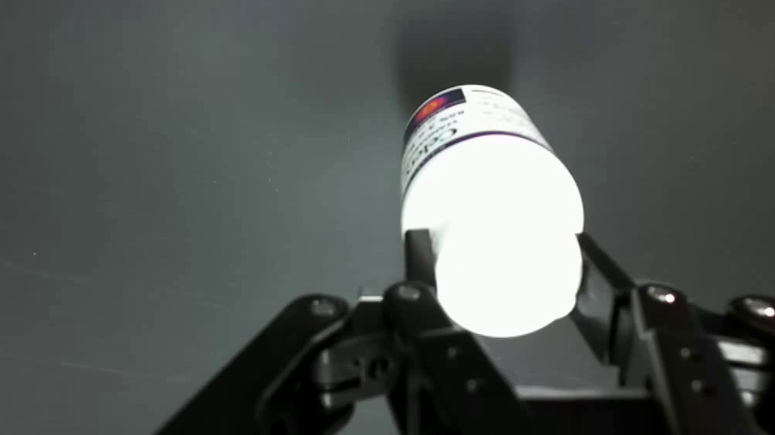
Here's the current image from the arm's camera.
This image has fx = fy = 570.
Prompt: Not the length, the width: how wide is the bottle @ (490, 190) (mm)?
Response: 45 mm

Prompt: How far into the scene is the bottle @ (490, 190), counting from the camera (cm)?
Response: 15.6 cm

